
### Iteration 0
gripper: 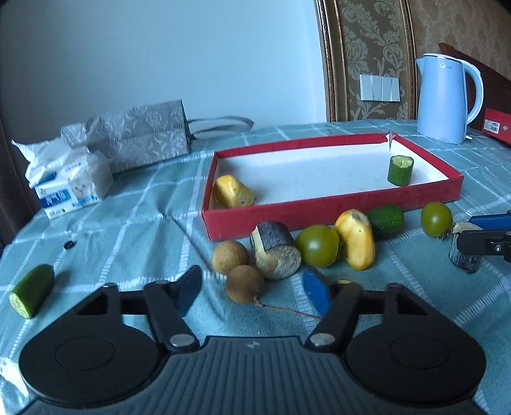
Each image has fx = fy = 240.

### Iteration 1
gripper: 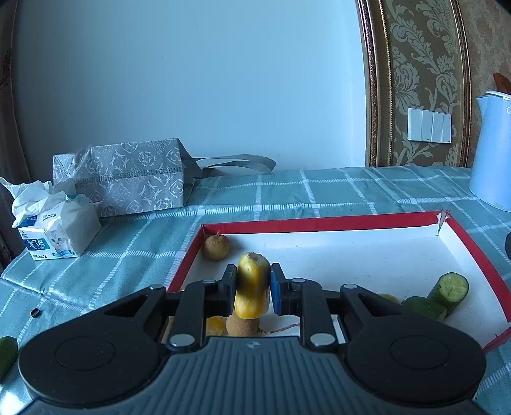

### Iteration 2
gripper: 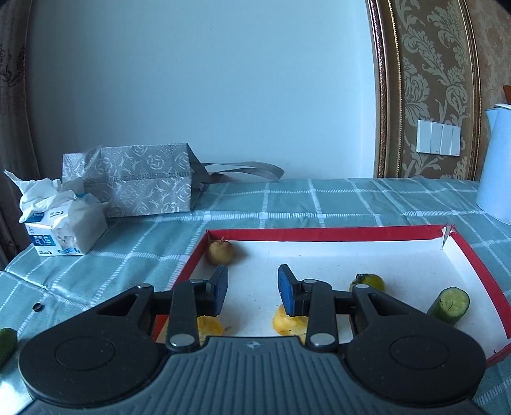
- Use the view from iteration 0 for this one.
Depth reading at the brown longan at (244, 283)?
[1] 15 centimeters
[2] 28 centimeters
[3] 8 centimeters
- [1] 15 centimeters
